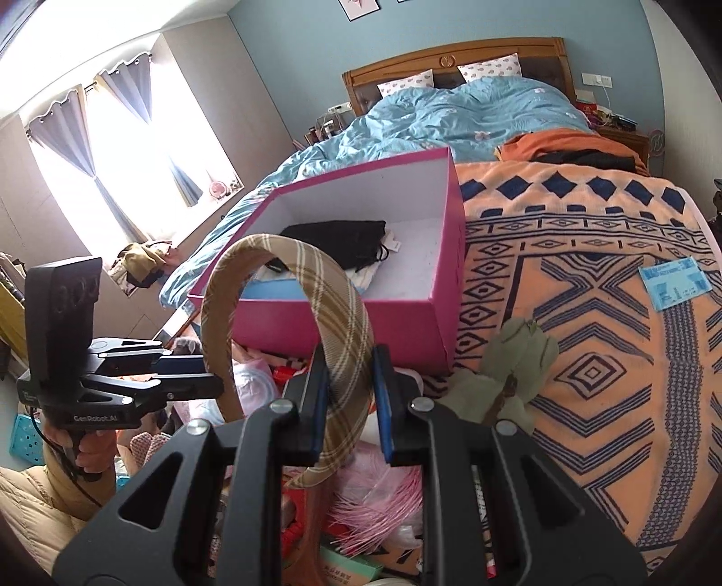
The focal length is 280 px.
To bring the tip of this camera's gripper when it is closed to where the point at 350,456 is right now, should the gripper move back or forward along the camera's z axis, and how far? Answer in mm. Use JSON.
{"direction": "forward", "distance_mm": 52}

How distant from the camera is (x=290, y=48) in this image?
1.876 meters

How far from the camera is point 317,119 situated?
7.908 feet

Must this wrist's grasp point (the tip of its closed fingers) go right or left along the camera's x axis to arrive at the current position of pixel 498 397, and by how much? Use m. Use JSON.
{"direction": "right", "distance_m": 0.091}

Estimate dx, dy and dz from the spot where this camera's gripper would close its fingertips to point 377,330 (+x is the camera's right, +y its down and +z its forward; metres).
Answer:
(0.018, -0.002, 0.068)

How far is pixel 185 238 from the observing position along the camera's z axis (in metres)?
2.023

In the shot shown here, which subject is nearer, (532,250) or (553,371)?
(553,371)

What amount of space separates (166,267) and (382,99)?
2064 mm

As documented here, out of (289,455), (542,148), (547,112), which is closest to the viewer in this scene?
(289,455)

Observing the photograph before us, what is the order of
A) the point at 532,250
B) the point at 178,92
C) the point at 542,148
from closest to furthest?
the point at 532,250 < the point at 542,148 < the point at 178,92

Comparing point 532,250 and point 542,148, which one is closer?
point 532,250

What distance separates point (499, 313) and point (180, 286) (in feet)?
3.653

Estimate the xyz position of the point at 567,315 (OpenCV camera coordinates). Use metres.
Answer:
(0.205, 0.032, 0.202)

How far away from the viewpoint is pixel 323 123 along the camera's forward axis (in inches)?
91.63

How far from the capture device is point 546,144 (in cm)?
54.5

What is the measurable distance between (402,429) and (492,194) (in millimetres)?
408

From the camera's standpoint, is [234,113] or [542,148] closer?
[542,148]

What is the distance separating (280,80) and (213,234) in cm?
211.3

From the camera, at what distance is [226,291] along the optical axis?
0.178 metres

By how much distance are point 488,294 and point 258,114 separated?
2.889 m

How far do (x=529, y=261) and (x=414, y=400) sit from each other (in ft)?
0.867

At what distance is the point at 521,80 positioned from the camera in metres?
1.038

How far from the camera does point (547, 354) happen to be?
14.8 cm

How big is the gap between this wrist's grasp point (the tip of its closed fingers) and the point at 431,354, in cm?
9.3

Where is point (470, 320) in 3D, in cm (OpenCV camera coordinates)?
(11.8, 3.8, 25.4)

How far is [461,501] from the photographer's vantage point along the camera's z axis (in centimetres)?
4.1

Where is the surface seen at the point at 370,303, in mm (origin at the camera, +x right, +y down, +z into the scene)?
(13, 14, 178)
